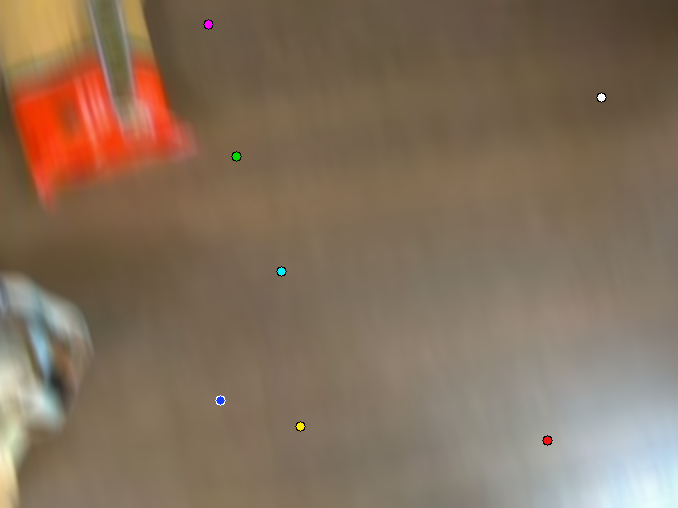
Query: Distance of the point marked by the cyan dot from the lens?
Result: About 43.2 cm.
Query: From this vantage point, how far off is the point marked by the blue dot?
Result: About 41.7 cm.
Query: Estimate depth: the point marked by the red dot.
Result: About 44.9 cm.
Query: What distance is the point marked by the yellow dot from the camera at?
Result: About 42.3 cm.
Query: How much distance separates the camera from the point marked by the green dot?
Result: About 43.6 cm.
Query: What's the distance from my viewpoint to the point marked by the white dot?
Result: About 48.2 cm.
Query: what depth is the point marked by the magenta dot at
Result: About 44.2 cm.
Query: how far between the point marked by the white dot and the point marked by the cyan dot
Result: About 22.2 cm.
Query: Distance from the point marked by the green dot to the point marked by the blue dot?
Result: About 13.8 cm.
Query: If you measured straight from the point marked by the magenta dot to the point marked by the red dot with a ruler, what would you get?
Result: About 30.9 cm.
